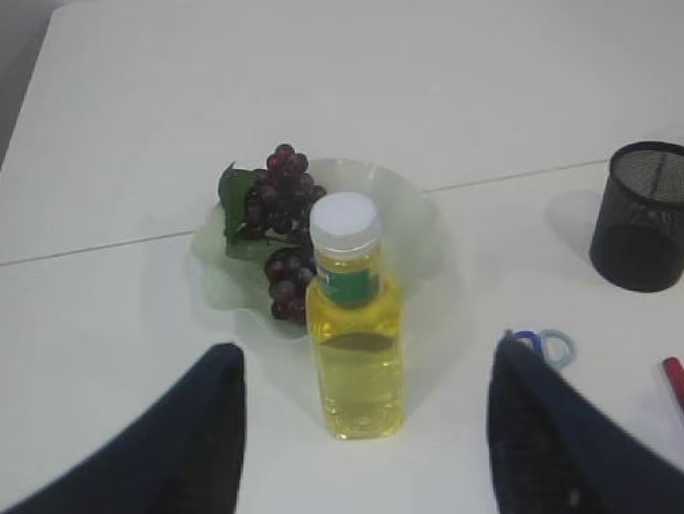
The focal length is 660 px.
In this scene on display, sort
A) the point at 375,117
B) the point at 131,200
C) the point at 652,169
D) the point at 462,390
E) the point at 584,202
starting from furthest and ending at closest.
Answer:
the point at 375,117
the point at 131,200
the point at 584,202
the point at 652,169
the point at 462,390

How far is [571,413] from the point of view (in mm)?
92

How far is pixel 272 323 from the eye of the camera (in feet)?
1.86

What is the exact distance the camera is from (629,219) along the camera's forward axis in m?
0.54

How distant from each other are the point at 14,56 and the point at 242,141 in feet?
1.90

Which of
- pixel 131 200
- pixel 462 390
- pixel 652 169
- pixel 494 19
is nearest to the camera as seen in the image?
pixel 462 390

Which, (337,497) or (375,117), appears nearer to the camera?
(337,497)

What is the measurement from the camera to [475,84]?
0.82 meters

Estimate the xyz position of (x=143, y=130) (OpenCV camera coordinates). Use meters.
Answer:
(-0.238, -0.152, 0.798)

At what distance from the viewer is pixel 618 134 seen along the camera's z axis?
73.0 centimetres

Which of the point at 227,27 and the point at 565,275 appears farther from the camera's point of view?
the point at 227,27

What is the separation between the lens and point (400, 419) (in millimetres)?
501

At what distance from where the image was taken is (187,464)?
88 mm

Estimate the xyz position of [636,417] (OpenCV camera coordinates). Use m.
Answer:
(0.217, 0.118, 0.499)

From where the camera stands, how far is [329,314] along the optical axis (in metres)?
0.41

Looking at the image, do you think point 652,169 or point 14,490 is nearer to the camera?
point 14,490

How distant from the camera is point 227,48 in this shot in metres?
0.92

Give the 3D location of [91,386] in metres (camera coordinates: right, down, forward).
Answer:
(-0.202, 0.104, 0.554)

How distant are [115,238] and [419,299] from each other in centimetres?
31.1

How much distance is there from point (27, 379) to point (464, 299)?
371 millimetres

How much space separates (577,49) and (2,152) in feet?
3.32

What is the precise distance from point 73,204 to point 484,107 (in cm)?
47.6

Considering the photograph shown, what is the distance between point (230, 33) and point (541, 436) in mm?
950
